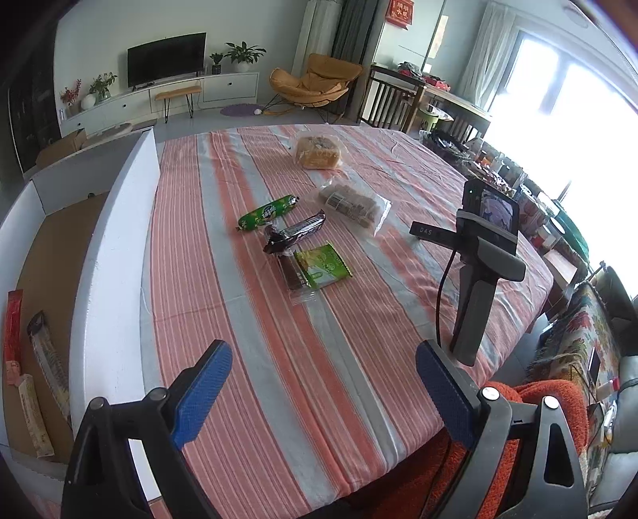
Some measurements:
What's the range from the camera to the bench seen at (178,94)? 62 inches
Along the viewing direction, how far away is the box seen at (116,240)? 7 inches
Is the spot at (433,80) more in the foreground than the spot at (410,355)? (Y/N) N
